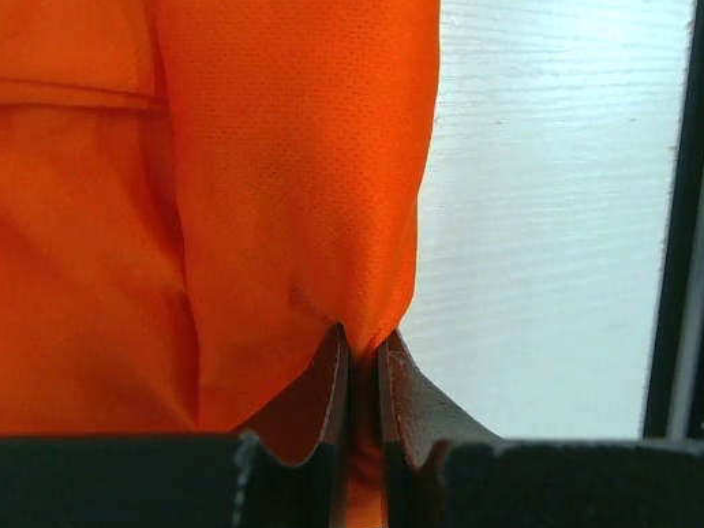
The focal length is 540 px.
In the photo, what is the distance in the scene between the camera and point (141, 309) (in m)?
0.15

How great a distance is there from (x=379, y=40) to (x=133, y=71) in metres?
0.06

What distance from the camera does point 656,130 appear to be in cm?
20.3

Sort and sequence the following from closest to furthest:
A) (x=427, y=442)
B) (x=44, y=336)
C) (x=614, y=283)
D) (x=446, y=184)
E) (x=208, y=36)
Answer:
(x=427, y=442) → (x=208, y=36) → (x=44, y=336) → (x=446, y=184) → (x=614, y=283)

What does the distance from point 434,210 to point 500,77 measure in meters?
0.05

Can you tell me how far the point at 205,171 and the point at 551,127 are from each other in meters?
0.12

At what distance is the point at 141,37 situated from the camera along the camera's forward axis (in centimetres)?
13.9

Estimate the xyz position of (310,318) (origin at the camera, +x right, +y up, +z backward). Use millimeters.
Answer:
(-11, -15, -141)

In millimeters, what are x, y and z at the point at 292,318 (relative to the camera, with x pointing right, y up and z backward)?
(-16, -15, -143)

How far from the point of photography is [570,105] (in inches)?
7.46

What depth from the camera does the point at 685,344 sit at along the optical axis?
0.774 feet

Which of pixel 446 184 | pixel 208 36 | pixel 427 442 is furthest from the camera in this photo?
pixel 446 184

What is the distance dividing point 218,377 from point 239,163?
0.198 ft

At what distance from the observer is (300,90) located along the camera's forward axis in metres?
0.13

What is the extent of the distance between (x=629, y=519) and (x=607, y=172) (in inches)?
7.66

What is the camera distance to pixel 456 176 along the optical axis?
0.18 metres

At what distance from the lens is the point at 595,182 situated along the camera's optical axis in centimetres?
20.0

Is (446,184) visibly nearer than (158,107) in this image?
No

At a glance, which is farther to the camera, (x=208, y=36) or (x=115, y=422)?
(x=115, y=422)

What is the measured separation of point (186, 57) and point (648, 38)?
0.540 ft

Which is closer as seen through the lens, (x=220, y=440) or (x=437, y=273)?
(x=220, y=440)

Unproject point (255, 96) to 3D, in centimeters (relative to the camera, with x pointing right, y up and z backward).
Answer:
(-2.3, 4.0, -12.9)

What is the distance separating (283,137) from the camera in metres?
0.13
